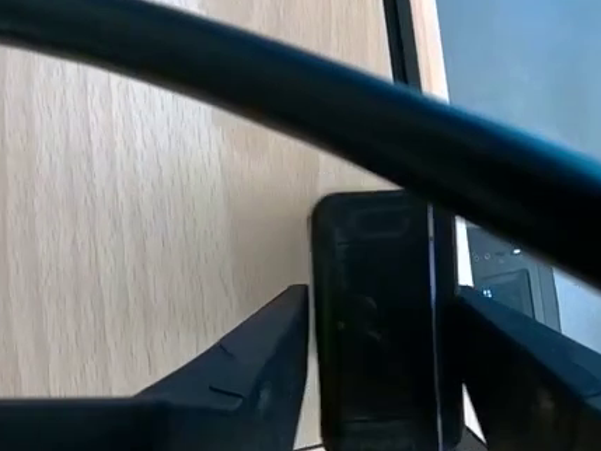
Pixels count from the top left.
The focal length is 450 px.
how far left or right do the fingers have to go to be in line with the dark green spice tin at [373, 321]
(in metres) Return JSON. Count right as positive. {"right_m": -0.004}
